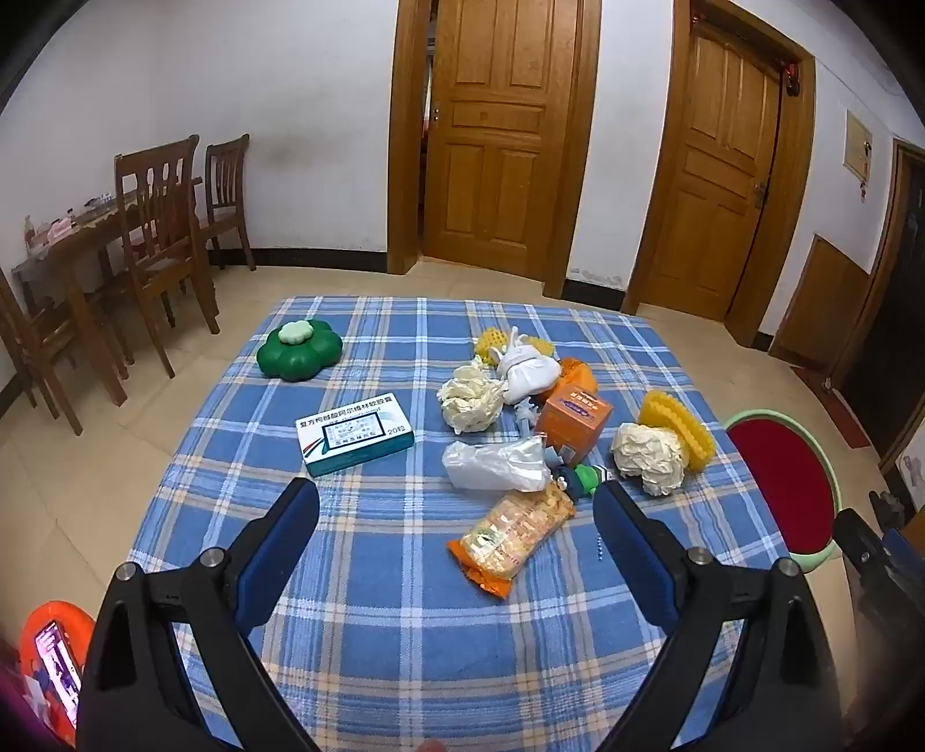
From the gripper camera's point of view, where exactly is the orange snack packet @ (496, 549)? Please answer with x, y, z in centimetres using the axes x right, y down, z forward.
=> (2.3, 10.1, 19.9)
